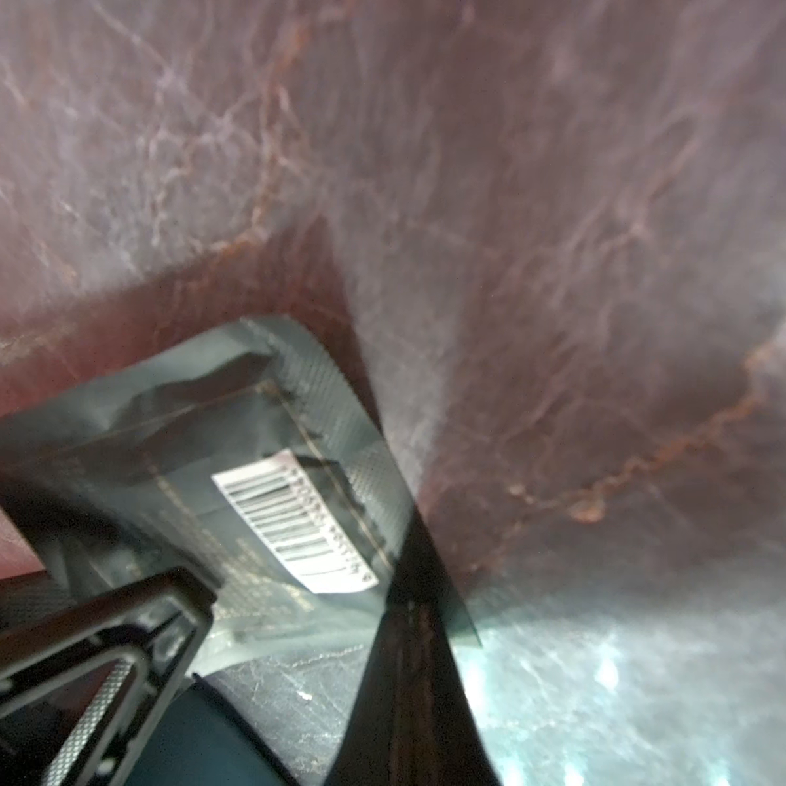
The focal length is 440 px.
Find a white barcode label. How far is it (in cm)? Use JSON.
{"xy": [272, 495], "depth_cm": 9.2}
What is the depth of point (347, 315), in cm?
6.5
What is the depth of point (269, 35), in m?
0.050
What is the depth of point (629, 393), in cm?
5.5
